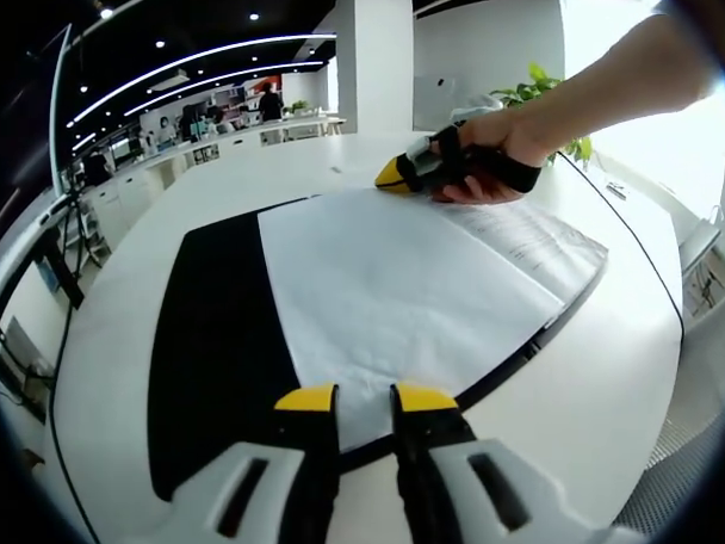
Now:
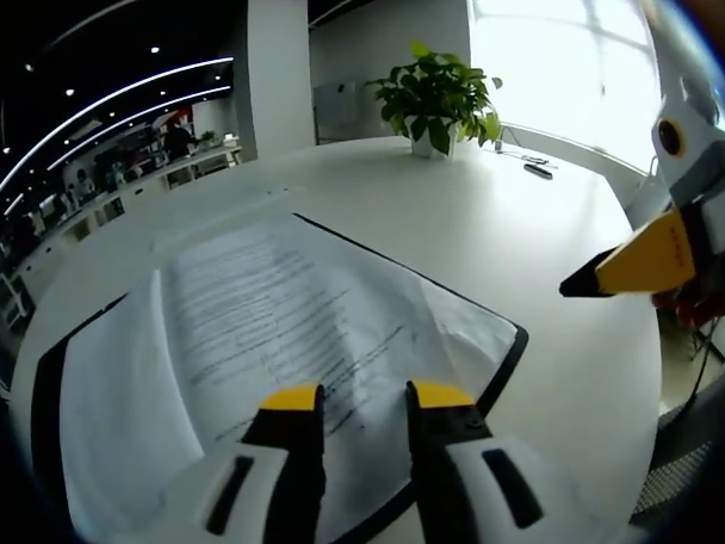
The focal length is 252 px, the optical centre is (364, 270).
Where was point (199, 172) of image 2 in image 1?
[290, 136]
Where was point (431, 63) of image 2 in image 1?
[546, 86]
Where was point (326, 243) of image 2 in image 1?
hidden
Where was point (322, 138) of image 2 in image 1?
[416, 126]
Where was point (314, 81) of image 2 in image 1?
[415, 70]
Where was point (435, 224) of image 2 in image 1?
[559, 204]
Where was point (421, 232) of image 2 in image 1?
[552, 205]
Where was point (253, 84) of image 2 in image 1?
[358, 63]
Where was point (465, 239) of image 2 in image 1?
[576, 215]
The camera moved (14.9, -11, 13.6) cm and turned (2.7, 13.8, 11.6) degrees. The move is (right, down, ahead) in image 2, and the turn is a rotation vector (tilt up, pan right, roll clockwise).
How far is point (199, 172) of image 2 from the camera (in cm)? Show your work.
Same point in image 1: (290, 136)
Lens distortion: too large to triangulate
Depth by eye ≈ 320.1 cm
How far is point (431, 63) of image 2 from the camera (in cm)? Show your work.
Same point in image 1: (546, 86)
Lens distortion: too large to triangulate
Depth by eye ≈ 50.5 cm
